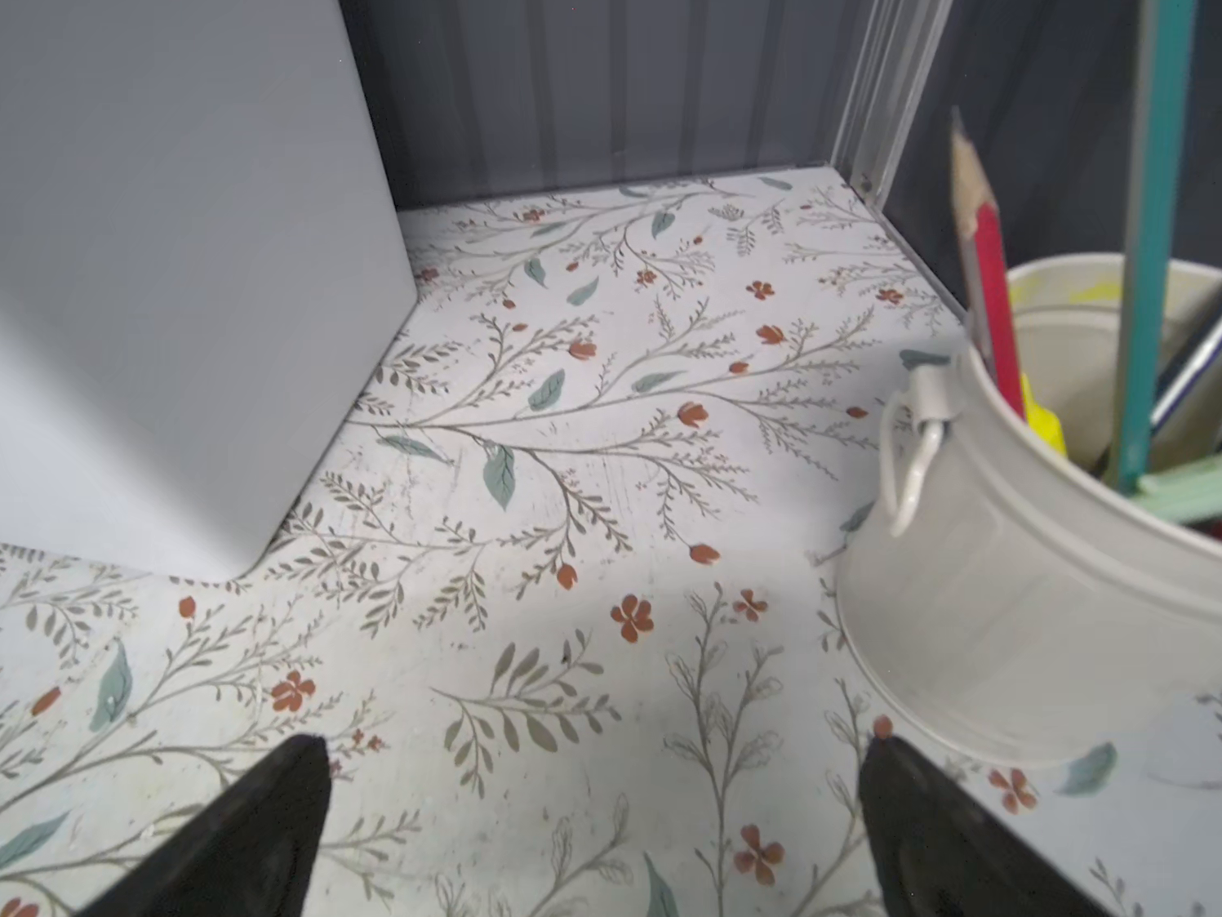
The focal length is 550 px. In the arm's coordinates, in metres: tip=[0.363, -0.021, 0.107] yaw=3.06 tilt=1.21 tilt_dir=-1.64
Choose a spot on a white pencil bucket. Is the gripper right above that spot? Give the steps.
White pencil bucket: pixel (1035, 612)
Where the gripper would land: (601, 860)
Error right in the image ≈ 0.103 m
Error up in the image ≈ 0.032 m
Image right, in the arm's axes = (cos(yaw), sin(yaw)) = (cos(3.06), sin(3.06)) = (-0.997, 0.082)
Image up, in the arm's axes = (-sin(yaw), cos(yaw)) = (-0.082, -0.997)
Move = error right × image right + error up × image up = 0.103 × (-0.997, 0.082) + 0.032 × (-0.082, -0.997) = (-0.105, -0.023) m
Goal = tip + move = (0.363, -0.021) + (-0.105, -0.023) = (0.258, -0.044) m
Length of the move = √((-0.105)² + (-0.023)²) = 0.107 m
Lined up (within 0.02 m)? 0.107 ≥ 0.02, so no
